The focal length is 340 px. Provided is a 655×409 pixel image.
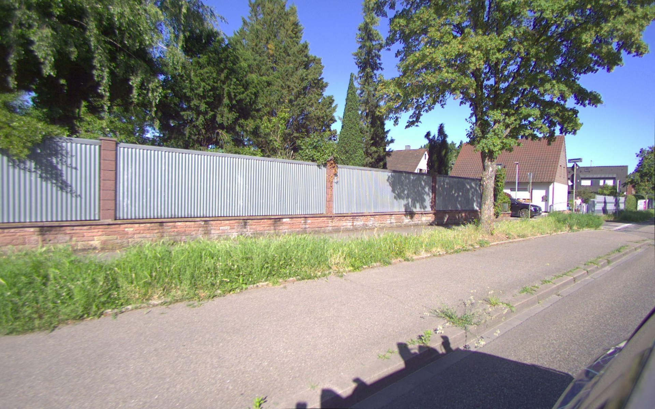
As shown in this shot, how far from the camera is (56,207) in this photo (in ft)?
21.5

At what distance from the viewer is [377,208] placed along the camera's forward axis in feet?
41.2

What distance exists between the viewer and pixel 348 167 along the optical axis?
11.6m

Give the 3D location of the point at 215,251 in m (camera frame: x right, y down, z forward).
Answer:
(-1.66, 0.76, 5.23)

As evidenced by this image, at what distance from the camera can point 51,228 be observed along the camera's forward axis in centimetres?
643

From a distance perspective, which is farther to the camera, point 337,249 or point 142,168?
point 142,168

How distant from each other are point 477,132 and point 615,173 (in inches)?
2814

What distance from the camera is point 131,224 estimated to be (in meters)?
7.32

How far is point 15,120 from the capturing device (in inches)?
240

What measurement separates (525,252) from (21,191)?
35.9 ft

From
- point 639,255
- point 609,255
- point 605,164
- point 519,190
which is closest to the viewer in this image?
point 609,255

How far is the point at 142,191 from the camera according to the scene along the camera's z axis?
7.48 m

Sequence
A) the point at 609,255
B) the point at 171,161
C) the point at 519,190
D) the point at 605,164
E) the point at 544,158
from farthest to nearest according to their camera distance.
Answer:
the point at 605,164 → the point at 544,158 → the point at 519,190 → the point at 609,255 → the point at 171,161

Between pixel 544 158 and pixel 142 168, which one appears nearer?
pixel 142 168

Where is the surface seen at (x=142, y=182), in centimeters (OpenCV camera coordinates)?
(-396, -38, 743)

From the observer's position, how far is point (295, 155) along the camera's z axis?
10.3 meters

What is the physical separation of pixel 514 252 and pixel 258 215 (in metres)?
6.74

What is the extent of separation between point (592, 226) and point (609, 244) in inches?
297

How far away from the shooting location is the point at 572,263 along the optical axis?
24.4 feet

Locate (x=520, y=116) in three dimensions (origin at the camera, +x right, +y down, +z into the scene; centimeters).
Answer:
(598, -246, 1029)

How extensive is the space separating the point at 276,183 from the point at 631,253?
10530 millimetres

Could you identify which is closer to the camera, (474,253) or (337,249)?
(337,249)

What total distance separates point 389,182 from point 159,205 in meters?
8.24
